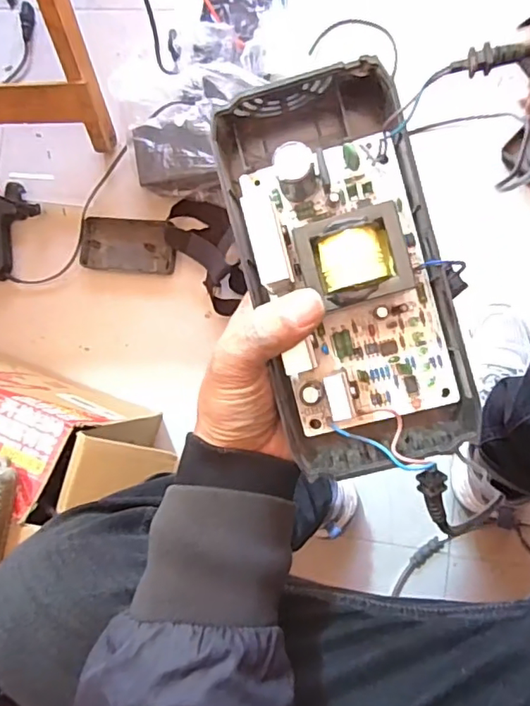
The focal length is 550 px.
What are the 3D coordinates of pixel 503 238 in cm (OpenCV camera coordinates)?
(34.9, -16.7, 79.8)

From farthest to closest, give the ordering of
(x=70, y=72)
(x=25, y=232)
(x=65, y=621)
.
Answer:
(x=25, y=232) → (x=70, y=72) → (x=65, y=621)

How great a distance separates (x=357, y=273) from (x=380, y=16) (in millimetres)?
693

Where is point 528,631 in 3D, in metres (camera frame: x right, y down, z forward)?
(0.164, 0.174, 0.341)

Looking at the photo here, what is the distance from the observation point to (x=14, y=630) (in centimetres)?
33.0

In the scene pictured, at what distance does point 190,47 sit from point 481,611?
2.634 feet

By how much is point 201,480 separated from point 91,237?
66.4 cm

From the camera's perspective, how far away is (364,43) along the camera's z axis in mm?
785

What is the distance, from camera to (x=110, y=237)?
0.871 m

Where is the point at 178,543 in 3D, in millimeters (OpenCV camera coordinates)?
(-48, 106, 303)

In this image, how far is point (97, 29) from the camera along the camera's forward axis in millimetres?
894

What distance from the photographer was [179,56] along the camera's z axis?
808 mm

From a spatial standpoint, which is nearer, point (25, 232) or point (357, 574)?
point (357, 574)

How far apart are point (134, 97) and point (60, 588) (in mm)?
694

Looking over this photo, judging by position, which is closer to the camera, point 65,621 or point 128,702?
point 128,702

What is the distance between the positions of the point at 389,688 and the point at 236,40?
0.813 m

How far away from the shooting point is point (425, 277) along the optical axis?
0.308 meters

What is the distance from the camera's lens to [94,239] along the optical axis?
2.875ft

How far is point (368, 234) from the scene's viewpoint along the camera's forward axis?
0.917 ft

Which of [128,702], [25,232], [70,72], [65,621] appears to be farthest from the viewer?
[25,232]

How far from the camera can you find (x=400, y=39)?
2.591 ft

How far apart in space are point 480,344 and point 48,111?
71.4 centimetres

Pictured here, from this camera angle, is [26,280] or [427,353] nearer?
[427,353]
